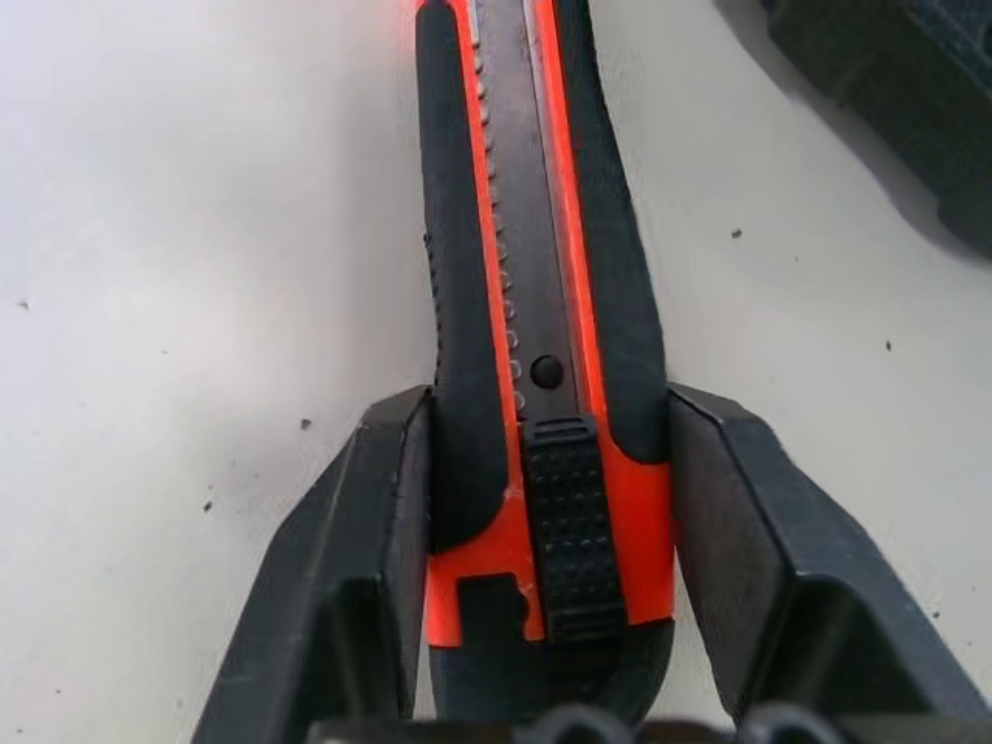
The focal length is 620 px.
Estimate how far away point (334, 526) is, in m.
0.065
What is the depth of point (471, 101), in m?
0.099
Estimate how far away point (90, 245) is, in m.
0.104
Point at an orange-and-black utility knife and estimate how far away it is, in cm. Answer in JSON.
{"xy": [549, 564], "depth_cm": 8.6}
